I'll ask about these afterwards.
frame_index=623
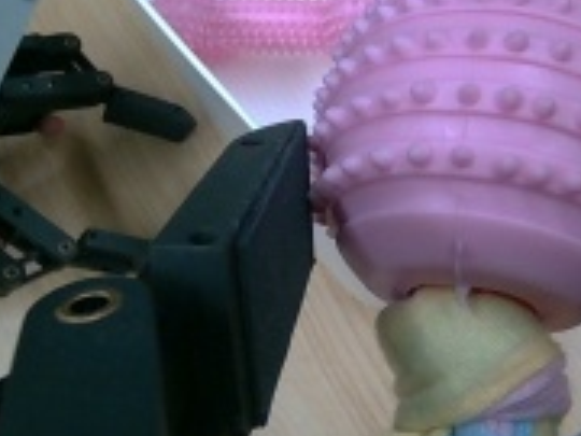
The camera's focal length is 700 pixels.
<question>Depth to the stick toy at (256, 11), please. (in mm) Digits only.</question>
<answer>345</answer>
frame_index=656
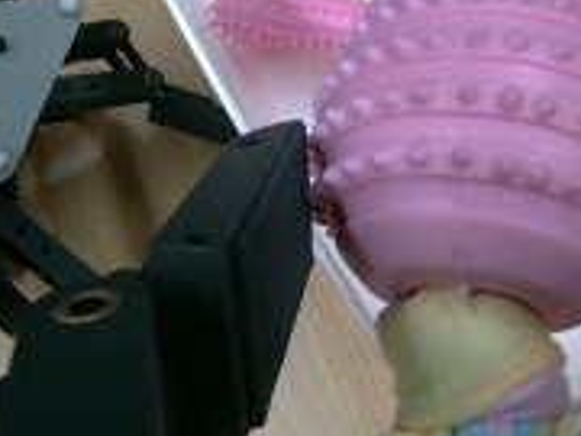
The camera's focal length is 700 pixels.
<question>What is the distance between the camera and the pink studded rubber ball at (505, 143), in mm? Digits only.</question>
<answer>79</answer>
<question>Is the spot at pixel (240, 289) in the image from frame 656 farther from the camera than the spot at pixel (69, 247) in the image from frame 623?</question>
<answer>Nope</answer>
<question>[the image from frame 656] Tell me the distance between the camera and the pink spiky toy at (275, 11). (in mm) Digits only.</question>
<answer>283</answer>
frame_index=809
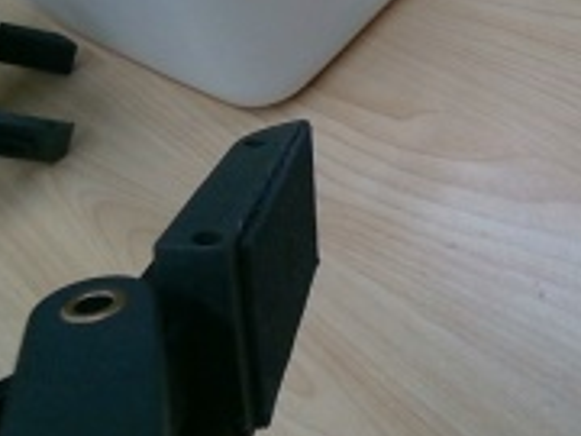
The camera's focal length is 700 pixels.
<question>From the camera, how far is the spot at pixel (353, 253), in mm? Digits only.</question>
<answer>296</answer>
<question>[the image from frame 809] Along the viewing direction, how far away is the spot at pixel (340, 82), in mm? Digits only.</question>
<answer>356</answer>
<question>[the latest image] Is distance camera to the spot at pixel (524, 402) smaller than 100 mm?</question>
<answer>Nope</answer>
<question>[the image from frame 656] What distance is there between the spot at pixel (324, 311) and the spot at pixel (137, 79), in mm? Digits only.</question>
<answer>119</answer>
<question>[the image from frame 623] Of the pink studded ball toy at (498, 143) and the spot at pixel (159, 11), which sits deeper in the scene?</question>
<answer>spot at pixel (159, 11)</answer>
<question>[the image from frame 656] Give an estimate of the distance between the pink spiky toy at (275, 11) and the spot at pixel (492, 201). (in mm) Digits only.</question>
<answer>221</answer>
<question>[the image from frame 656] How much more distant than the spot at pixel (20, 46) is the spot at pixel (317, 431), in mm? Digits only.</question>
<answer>73</answer>
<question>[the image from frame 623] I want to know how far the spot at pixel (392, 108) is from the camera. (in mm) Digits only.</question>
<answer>89</answer>
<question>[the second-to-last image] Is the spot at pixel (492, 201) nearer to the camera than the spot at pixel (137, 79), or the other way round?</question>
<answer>spot at pixel (492, 201)</answer>
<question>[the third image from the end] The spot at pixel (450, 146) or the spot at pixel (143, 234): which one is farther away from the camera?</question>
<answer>spot at pixel (143, 234)</answer>
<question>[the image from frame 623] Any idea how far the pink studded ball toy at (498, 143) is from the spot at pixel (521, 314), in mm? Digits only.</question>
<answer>22</answer>
